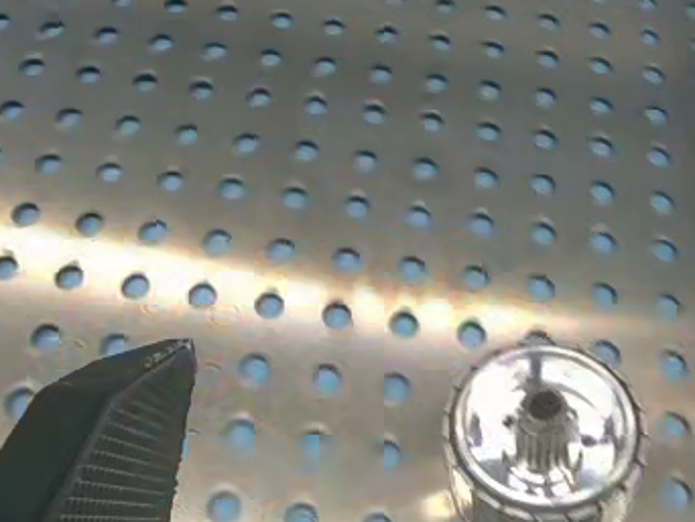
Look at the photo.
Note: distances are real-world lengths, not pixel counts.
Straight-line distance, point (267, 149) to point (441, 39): 8.4 centimetres.
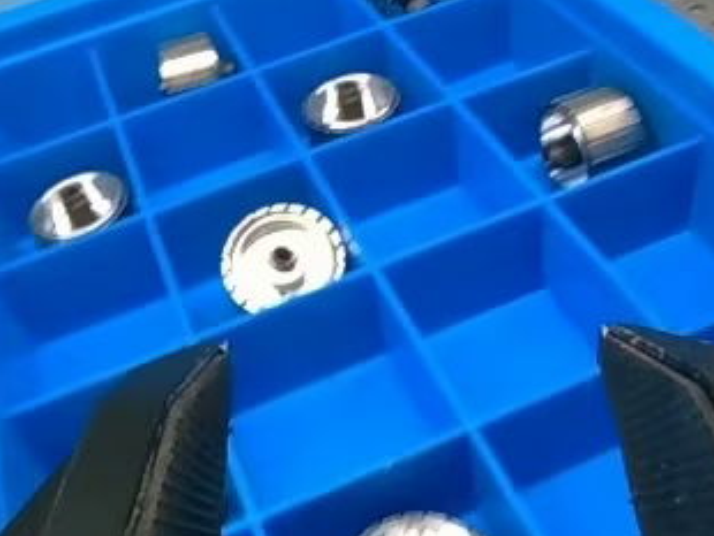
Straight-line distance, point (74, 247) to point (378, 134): 10.0 centimetres.
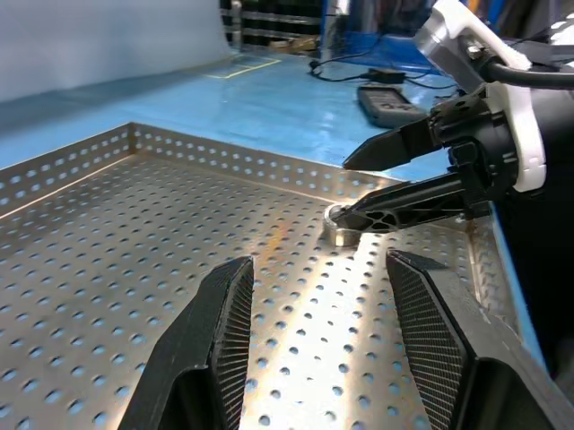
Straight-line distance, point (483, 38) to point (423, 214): 10.7 centimetres.
